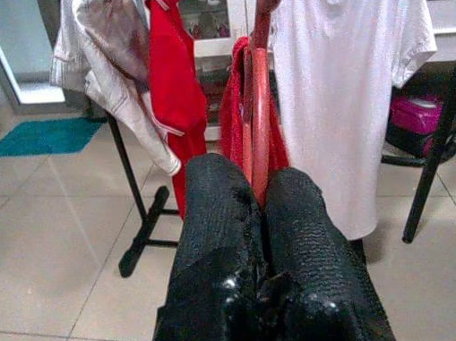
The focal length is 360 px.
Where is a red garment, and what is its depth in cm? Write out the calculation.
Position in the image: (177, 98)
Edge pixels: (150, 81), (195, 73)
Size in the image = sqrt((195 - 150)^2 + (81 - 73)^2) = 46 px
Physical size ≈ 8.5 cm
Depth = focal length * physical size / size in the image = 360 * 8.5 / 46 = 66.5 cm
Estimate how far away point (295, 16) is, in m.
0.779
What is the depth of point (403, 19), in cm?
60.8
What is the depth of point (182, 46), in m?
0.650
